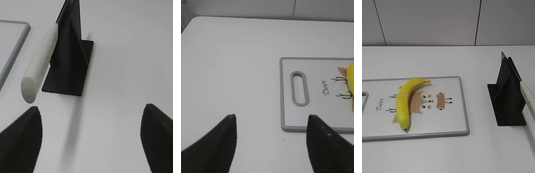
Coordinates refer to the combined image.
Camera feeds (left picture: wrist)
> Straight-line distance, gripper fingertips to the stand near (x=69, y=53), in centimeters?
about 27 cm
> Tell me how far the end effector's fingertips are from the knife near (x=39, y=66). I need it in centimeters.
about 15 cm
